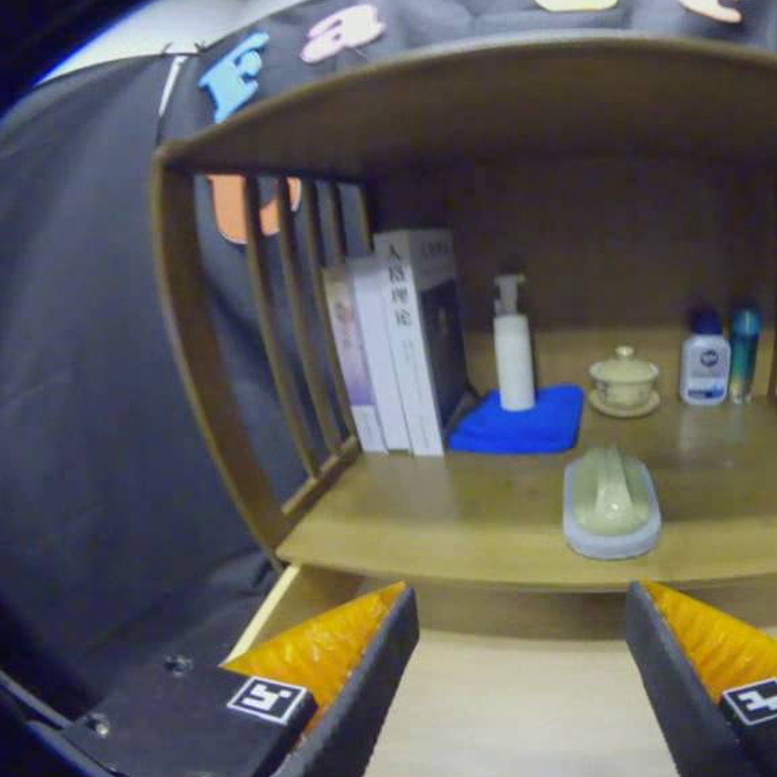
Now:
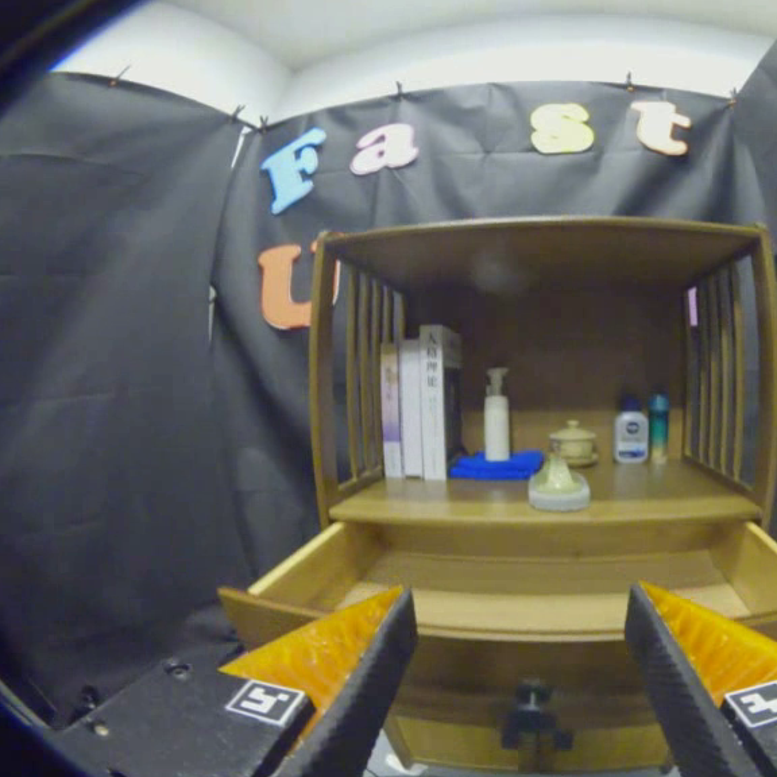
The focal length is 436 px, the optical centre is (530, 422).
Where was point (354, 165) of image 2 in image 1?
[305, 54]
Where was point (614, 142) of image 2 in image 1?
[645, 3]
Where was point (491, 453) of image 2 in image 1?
[509, 399]
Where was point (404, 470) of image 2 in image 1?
[385, 441]
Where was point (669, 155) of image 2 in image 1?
[720, 21]
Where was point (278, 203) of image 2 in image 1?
[220, 112]
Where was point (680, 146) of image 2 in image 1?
[732, 14]
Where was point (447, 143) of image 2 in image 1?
[421, 13]
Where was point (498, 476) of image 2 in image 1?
[518, 448]
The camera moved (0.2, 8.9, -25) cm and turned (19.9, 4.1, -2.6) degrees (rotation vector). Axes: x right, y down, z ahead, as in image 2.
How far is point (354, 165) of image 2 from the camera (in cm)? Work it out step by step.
Match in image 1: (305, 54)
Lens distortion: too large to triangulate
Depth: about 106.9 cm
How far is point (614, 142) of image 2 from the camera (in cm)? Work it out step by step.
Match in image 1: (645, 3)
Lens distortion: too large to triangulate
Depth: about 106.5 cm
